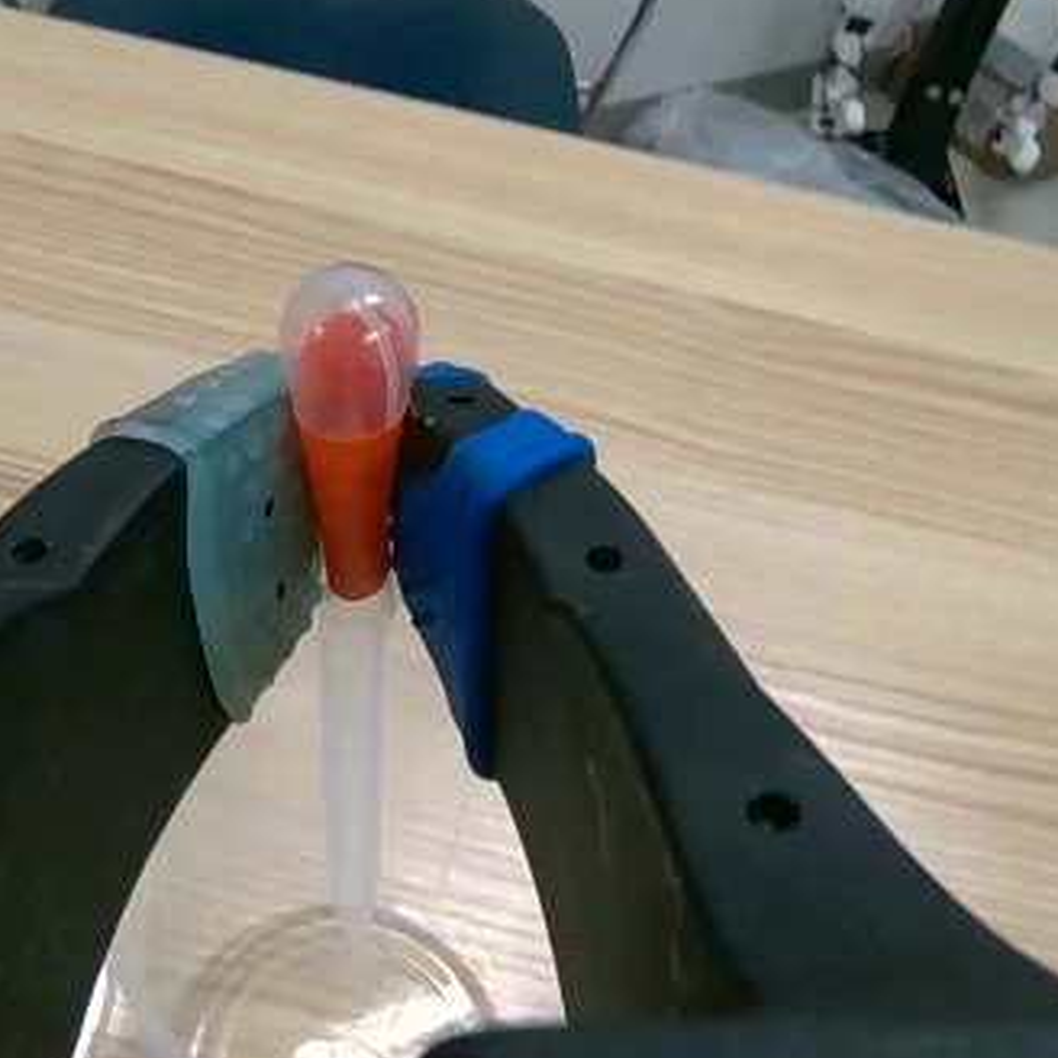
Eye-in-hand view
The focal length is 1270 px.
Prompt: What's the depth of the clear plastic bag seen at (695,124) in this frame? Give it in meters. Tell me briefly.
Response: 1.697 m, roughly.

